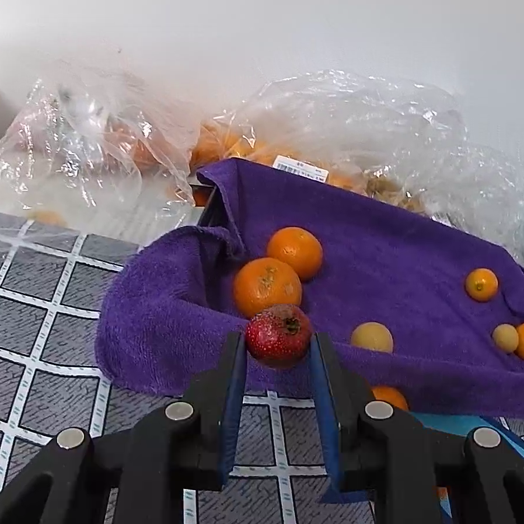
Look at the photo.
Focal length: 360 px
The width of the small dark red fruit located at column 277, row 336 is 0.021 metres.
